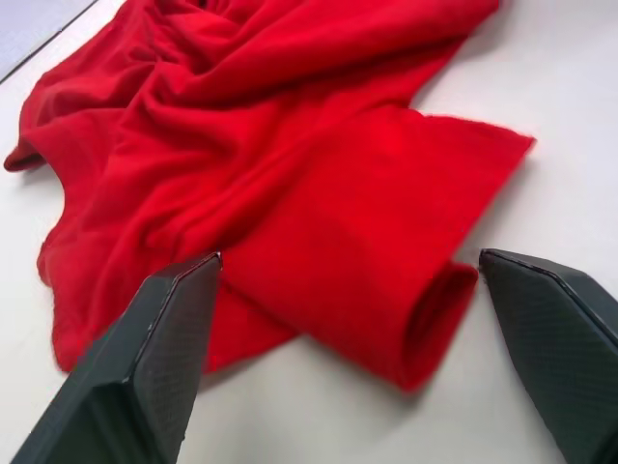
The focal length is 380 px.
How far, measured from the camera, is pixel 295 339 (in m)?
0.109

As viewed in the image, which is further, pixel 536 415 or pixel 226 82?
pixel 226 82

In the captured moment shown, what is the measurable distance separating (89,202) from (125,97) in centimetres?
7.0

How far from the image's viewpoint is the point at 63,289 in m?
0.146

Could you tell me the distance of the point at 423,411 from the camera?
0.088m

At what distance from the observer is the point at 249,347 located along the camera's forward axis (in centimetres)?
11.5

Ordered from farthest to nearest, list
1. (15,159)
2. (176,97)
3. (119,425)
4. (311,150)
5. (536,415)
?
1. (15,159)
2. (176,97)
3. (311,150)
4. (536,415)
5. (119,425)

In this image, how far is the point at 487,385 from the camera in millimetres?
87

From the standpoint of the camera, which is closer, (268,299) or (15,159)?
(268,299)

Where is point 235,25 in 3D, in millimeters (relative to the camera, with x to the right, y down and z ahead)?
(-34, -95, 175)

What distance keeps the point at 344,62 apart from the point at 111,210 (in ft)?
0.363

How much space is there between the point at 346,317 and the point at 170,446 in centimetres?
4.8

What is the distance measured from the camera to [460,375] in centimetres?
8.9

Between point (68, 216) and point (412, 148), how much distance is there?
163 millimetres

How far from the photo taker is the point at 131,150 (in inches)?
6.72

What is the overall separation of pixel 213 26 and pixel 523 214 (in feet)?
0.518

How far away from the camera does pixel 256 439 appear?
0.101 metres

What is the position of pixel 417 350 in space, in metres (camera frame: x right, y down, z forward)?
(0.026, 0.028, 0.091)

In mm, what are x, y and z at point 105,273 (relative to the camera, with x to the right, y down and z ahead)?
(-72, 15, 134)

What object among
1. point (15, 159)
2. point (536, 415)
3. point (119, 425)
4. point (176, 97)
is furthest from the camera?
point (15, 159)

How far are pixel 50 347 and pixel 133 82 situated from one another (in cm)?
13.5

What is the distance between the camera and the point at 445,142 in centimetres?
11.0

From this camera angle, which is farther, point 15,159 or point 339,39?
point 15,159
